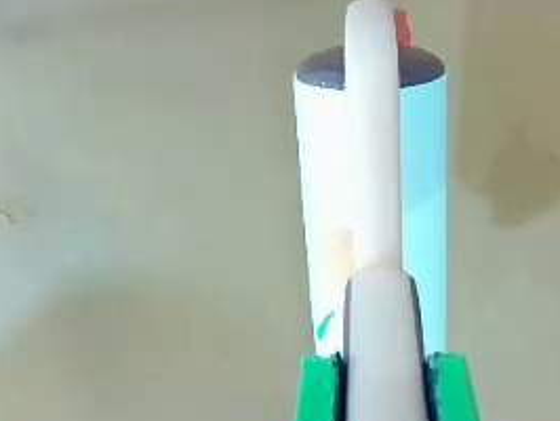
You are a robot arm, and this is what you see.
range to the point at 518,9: 27.2 centimeters.
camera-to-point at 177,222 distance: 38.9 centimeters.
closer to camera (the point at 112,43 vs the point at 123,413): The point at 112,43.
